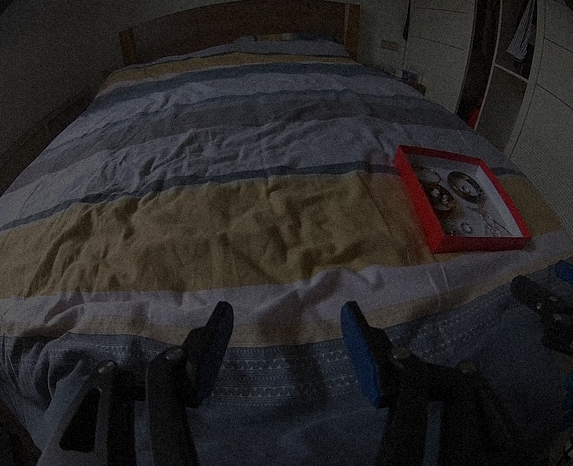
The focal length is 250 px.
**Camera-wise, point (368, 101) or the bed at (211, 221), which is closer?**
the bed at (211, 221)

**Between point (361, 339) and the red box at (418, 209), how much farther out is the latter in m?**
0.222 m

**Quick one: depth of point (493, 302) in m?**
0.195 m

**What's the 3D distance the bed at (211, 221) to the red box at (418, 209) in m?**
0.277 m

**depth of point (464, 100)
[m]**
1.191 m

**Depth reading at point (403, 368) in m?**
0.063 m

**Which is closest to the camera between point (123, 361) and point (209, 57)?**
point (123, 361)

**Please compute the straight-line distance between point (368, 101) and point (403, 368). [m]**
0.729 m

